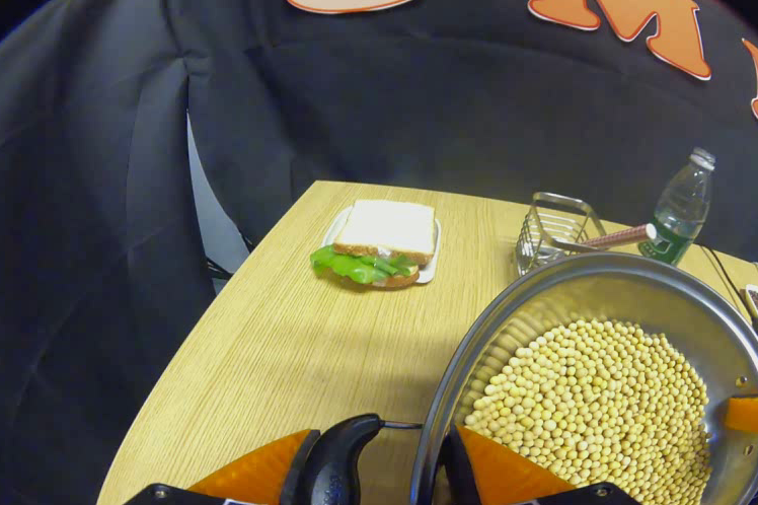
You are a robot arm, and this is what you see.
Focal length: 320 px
Do you think the sandwich is too wide for the gripper fingers if they open to 4 centimetres? Answer yes or no.
Yes.

Which direction on screen, down or up, brings the sandwich to the black side handle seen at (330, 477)?
down

So to get the sandwich to the black side handle, are we moving it closer to the camera or farther from the camera?
closer

Against the black side handle, is the plate seen at (425, 274) down or up in the picture?
up

Which way does the black side handle need to move relative to the camera to reach the plate seen at (425, 274), farther or closer?
farther

